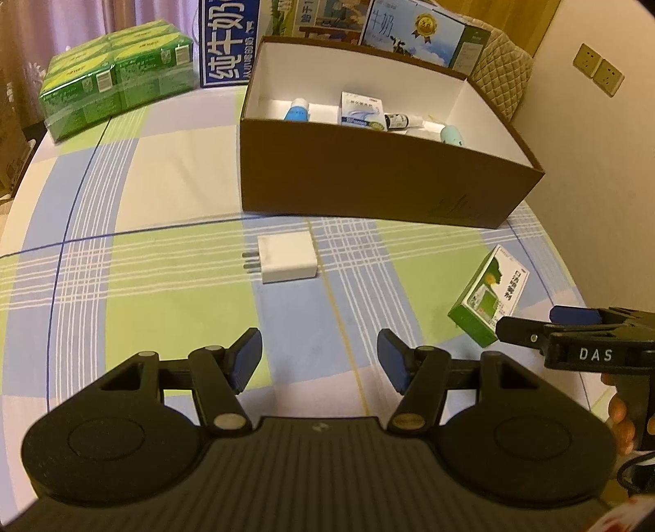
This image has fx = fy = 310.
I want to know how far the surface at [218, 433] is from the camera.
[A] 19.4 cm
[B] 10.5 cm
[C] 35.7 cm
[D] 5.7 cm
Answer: [D] 5.7 cm
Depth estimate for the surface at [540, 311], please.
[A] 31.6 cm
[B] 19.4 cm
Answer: [A] 31.6 cm
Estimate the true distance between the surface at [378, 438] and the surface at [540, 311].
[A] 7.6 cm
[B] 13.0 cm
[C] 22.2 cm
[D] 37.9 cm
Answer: [D] 37.9 cm
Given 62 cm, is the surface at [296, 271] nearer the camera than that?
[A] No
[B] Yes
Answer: [B] Yes
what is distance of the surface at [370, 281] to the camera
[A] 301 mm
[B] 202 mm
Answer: [A] 301 mm
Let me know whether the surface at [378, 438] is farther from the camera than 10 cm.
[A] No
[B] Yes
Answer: [A] No
